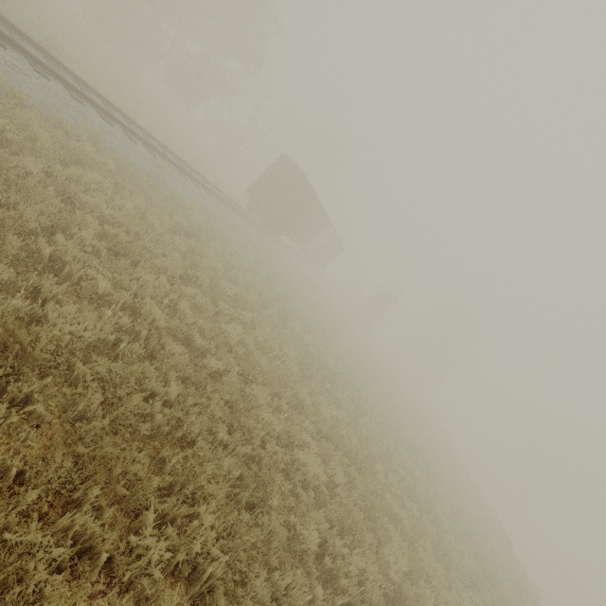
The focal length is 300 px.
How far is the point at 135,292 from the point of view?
232 inches

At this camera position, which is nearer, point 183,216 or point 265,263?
point 183,216

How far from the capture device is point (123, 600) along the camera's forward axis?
2672 millimetres

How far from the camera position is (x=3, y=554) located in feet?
7.57

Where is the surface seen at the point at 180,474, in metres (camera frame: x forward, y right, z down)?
(3.83, -1.55, 2.17)

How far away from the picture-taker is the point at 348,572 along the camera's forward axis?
203 inches

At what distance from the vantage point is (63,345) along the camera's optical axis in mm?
3533

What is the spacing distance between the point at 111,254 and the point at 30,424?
4.22 meters

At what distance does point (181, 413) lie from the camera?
417cm

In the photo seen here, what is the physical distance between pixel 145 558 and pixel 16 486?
1.35 metres

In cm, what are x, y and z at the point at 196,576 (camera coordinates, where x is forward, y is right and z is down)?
(336, -118, 303)

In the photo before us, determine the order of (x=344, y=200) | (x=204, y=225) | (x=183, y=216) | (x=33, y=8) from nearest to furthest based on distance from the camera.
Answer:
(x=183, y=216), (x=204, y=225), (x=33, y=8), (x=344, y=200)

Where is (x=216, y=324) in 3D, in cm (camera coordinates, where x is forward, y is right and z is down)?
(757, -216, 53)

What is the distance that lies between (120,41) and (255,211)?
58.3 feet

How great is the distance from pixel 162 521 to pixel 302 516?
2.99 metres

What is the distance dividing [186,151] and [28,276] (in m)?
21.5

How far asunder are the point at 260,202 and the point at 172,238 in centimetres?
1341

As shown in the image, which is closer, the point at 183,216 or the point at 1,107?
the point at 1,107

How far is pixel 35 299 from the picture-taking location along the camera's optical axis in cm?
423

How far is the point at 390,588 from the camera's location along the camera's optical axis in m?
5.81

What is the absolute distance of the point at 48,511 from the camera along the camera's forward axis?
2822 millimetres

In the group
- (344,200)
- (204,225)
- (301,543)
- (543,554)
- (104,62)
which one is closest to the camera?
(301,543)

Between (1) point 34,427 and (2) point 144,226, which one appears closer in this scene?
(1) point 34,427
